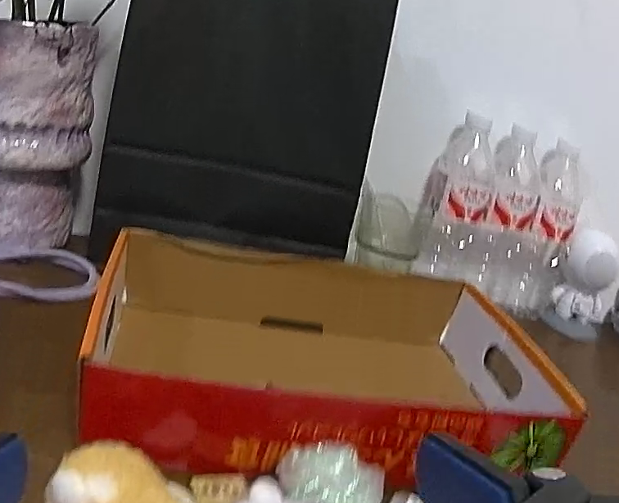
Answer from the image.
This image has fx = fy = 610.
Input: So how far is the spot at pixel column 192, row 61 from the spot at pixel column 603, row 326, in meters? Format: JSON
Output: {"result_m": 0.650}
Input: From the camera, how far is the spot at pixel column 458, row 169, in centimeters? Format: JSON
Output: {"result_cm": 67.5}
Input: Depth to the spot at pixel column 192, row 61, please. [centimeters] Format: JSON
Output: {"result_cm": 54.7}
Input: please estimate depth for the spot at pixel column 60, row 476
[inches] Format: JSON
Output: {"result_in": 9.2}
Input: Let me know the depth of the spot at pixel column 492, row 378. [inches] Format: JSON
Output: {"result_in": 19.6}
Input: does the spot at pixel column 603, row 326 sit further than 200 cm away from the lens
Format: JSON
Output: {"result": false}
